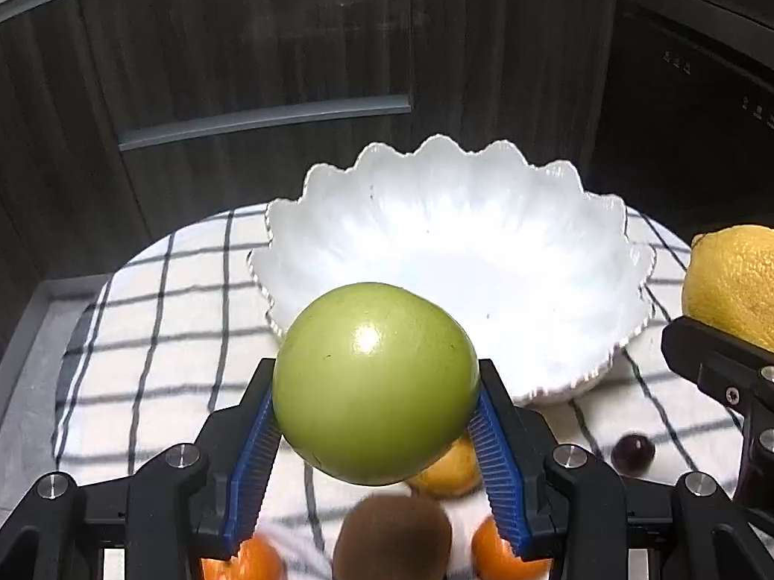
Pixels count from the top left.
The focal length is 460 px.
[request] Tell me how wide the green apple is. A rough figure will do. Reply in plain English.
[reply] The physical width of the green apple comes out to 4 centimetres.
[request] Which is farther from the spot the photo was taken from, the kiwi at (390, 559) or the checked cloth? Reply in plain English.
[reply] In this photo, of the kiwi at (390, 559) and the checked cloth, the more distant one is the checked cloth.
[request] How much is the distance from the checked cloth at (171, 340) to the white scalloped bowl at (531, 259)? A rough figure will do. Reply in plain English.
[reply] In the real scene, the checked cloth at (171, 340) and the white scalloped bowl at (531, 259) are separated by 31 centimetres, point to point.
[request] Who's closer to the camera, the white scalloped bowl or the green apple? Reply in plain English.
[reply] Of the white scalloped bowl and the green apple, the lower depth value goes to the green apple.
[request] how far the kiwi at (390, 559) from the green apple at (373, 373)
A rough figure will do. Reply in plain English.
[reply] The kiwi at (390, 559) and the green apple at (373, 373) sit about 15 centimetres from each other.
